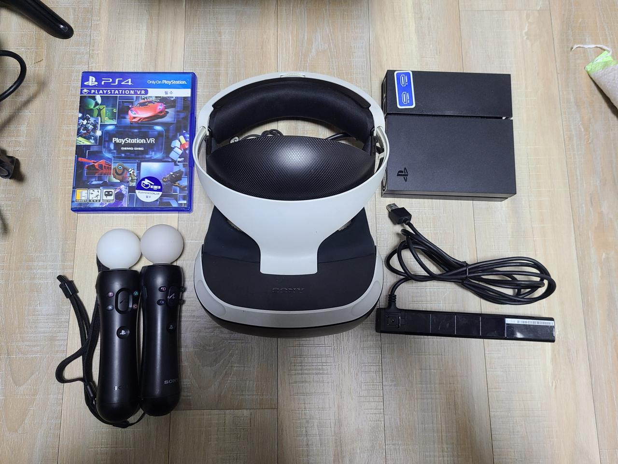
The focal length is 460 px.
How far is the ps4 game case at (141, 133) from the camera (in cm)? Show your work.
Edges: (133, 72), (133, 212)
True size ≈ 16.4 cm
Size in the image = 212 - 72 = 140 px
Distance = focal length * true size / size in the image = 460 * 16.4 / 140 = 53.9 cm
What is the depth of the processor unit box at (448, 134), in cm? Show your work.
Edges: (386, 133), (513, 133)
True size ≈ 14.7 cm
Size in the image = 513 - 386 = 127 px
Distance = focal length * true size / size in the image = 460 * 14.7 / 127 = 53.2 cm
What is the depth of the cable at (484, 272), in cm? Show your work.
Edges: (385, 262), (549, 272)
True size ≈ 18.4 cm
Size in the image = sqrt((549 - 385)^2 + (272 - 262)^2) = 164 px
Distance = focal length * true size / size in the image = 460 * 18.4 / 164 = 51.6 cm
